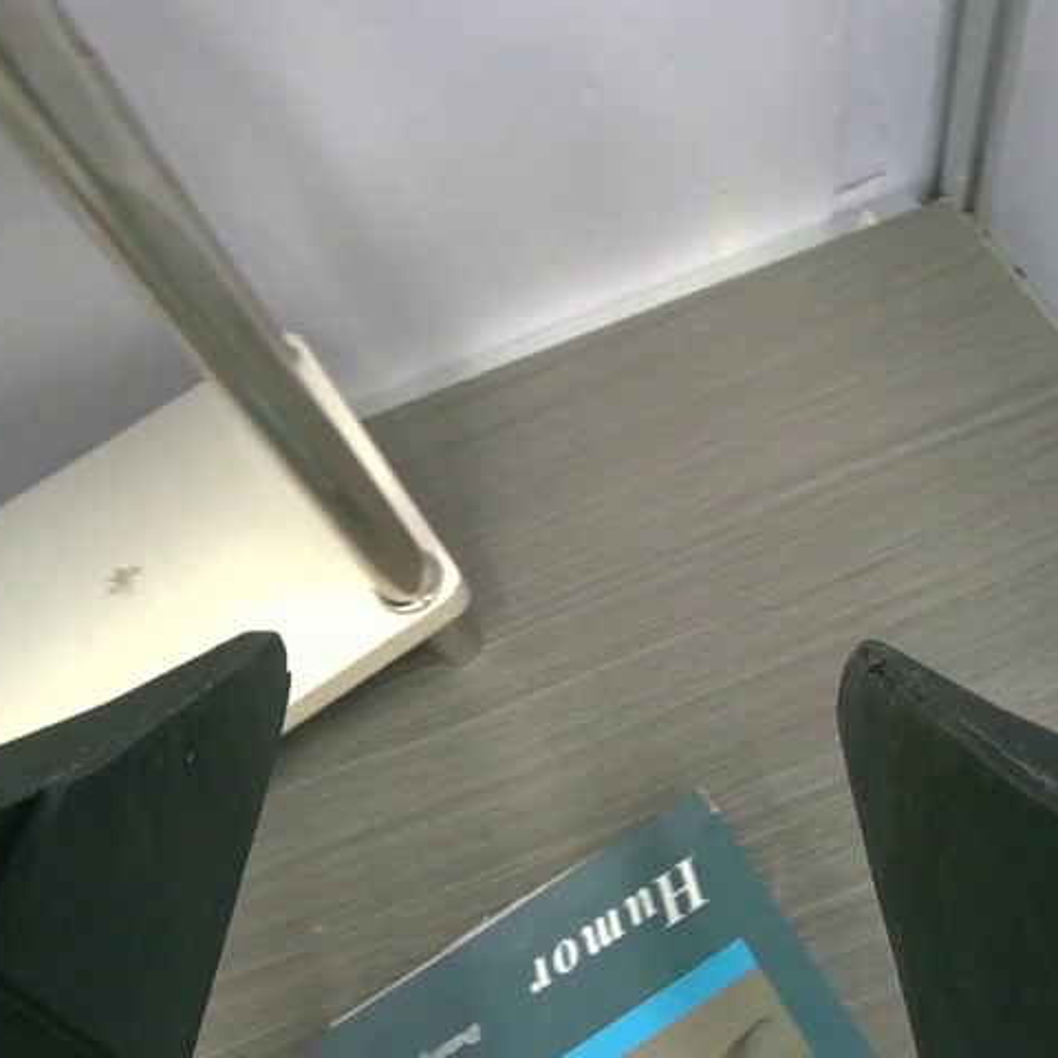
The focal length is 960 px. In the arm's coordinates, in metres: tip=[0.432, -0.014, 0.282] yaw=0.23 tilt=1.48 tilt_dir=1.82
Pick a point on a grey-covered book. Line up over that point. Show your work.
Grey-covered book: pixel (642, 959)
Where the gripper would land: (712, 949)
Offset right in the picture ≈ -0.025 m
Offset up in the picture ≈ -0.001 m
Picture right, in the arm's axes = (cos(yaw), sin(yaw)) = (cos(0.23), sin(0.23)) = (0.974, 0.228)
Picture up, in the arm's axes = (-sin(yaw), cos(yaw)) = (-0.228, 0.974)
Move = offset right × picture right + offset up × picture up = -0.025 × (0.974, 0.228) + (-0.001) × (-0.228, 0.974) = (-0.024, -0.007) m
Goal = tip + move = (0.432, -0.014) + (-0.024, -0.007) = (0.408, -0.021) m
Distance to move = √((-0.024)² + (-0.007)²) = 0.025 m
Lined up before the move (within 0.02 m)? 0.025 ≥ 0.02, so no
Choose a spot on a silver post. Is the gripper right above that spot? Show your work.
Silver post: pixel (18, 49)
Where the gripper would land: (712, 949)
Offset right in the picture ≈ -0.110 m
Offset up in the picture ≈ 0.136 m
Picture right, in the arm's axes = (cos(yaw), sin(yaw)) = (cos(0.23), sin(0.23)) = (0.974, 0.228)
Picture up, in the arm's axes = (-sin(yaw), cos(yaw)) = (-0.228, 0.974)
Move = offset right × picture right + offset up × picture up = -0.110 × (0.974, 0.228) + 0.136 × (-0.228, 0.974) = (-0.138, 0.107) m
Goal = tip + move = (0.432, -0.014) + (-0.138, 0.107) = (0.294, 0.093) m
Distance to move = √((-0.138)² + 0.107²) = 0.175 m
Lined up (within 0.02 m)? 0.175 ≥ 0.02, so no
